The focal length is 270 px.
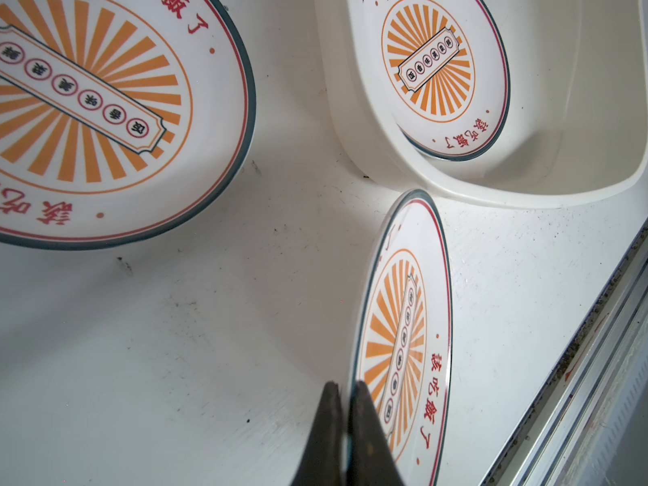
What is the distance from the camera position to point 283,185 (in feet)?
0.68

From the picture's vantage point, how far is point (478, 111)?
0.874 ft

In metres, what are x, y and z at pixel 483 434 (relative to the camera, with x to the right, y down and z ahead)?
(0.161, 0.179, 0.266)

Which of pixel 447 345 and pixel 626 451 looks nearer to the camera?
pixel 447 345

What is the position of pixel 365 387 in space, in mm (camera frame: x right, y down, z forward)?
(14, 44, 90)

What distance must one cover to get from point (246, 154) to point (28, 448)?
0.19 metres

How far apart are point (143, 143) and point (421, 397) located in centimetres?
23.4

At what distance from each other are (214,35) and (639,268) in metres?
0.63

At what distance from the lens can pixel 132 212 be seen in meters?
0.17

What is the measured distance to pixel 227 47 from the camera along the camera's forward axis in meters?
0.19

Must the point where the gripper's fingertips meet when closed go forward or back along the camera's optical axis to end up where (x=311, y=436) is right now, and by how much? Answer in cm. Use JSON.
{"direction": "back", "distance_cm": 2.4}

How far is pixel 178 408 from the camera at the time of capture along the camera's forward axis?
0.18 m

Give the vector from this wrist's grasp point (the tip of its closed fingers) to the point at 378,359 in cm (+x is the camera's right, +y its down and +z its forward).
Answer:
(2.0, 0.3, 3.5)

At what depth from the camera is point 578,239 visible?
336mm

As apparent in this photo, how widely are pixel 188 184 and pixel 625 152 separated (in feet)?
1.28

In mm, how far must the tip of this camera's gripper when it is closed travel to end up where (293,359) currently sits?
112

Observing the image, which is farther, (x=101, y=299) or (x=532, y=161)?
(x=532, y=161)

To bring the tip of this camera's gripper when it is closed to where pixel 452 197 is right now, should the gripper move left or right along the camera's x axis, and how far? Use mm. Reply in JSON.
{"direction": "right", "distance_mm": 68}

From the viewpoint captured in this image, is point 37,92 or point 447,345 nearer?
point 37,92

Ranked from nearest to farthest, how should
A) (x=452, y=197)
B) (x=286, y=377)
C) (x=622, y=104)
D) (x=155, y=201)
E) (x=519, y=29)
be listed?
(x=452, y=197), (x=155, y=201), (x=286, y=377), (x=622, y=104), (x=519, y=29)

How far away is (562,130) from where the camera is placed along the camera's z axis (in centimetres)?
29.4

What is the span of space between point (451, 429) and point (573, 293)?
0.24 metres

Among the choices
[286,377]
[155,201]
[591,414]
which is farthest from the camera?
[591,414]

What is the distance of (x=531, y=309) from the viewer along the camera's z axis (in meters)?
0.30

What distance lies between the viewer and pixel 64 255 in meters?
0.17

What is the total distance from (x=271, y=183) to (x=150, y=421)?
0.16 meters

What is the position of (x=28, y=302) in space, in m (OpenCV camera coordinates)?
(-0.157, 0.029, 0.159)
